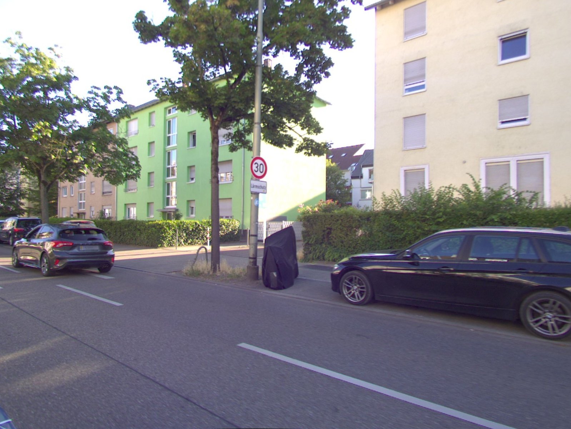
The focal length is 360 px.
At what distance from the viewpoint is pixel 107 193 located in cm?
3760

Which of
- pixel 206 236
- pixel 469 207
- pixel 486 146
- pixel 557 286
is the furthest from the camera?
pixel 206 236

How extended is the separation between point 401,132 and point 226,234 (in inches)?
457

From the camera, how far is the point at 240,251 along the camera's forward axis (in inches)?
637

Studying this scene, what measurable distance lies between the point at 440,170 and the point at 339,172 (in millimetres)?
34838

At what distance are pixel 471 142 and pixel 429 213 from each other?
27.7ft

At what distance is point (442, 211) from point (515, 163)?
8130 millimetres

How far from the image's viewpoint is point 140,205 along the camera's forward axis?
32.8m

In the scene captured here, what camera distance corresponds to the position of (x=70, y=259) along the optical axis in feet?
27.8

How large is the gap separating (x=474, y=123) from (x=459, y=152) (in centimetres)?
129

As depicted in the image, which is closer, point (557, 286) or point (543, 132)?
point (557, 286)

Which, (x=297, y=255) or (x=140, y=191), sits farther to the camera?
(x=140, y=191)

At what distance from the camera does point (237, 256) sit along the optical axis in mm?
14364

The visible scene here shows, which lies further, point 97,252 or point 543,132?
point 543,132

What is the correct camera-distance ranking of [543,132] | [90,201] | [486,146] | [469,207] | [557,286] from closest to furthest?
[557,286] < [469,207] < [543,132] < [486,146] < [90,201]

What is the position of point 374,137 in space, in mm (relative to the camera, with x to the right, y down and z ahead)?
(4646, -3917, 19175)

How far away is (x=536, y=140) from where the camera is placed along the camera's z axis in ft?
49.5

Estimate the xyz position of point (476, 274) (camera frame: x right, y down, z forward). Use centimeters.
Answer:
(282, 87, 554)

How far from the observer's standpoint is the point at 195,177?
1092 inches

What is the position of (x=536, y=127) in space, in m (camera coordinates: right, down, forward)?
(10.00, -3.37, 15.10)

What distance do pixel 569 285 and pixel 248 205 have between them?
2036 cm

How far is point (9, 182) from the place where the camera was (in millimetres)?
48775

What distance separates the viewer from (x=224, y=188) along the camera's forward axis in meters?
25.8
